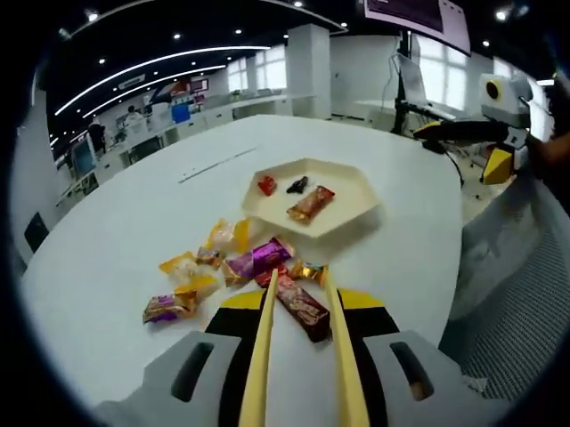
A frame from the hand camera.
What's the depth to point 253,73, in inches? 185.0 in.
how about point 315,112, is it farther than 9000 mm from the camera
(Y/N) N.
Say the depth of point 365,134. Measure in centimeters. 65.1 cm.
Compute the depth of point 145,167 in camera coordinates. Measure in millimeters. 583 mm.
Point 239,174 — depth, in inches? 16.3 in.
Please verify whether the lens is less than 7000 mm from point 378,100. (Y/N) Y.
